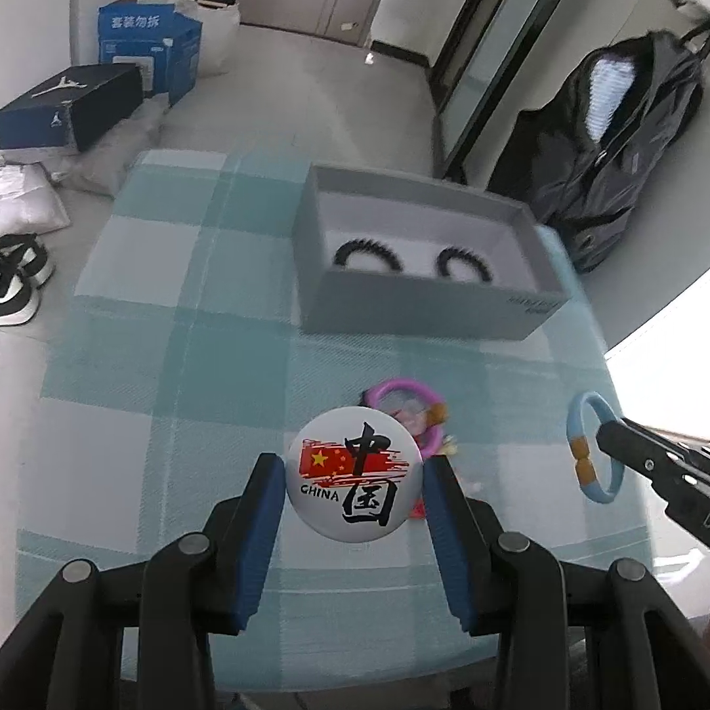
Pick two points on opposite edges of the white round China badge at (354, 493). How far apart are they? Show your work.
True size ≈ 4.3 cm
Endpoints: (354, 406), (354, 542)
Size in pixels = 542 - 406 = 136 px
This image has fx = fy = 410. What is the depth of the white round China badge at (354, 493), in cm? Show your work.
Depth = focal length · true size / size in pixels = 410 · 4.3 / 136 = 13.0 cm
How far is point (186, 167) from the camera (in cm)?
29.6
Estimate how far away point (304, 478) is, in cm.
11.9
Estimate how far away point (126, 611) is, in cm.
6.1
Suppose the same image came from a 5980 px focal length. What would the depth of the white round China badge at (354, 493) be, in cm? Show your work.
Depth = focal length · true size / size in pixels = 5980 · 4.3 / 136 = 189.1 cm
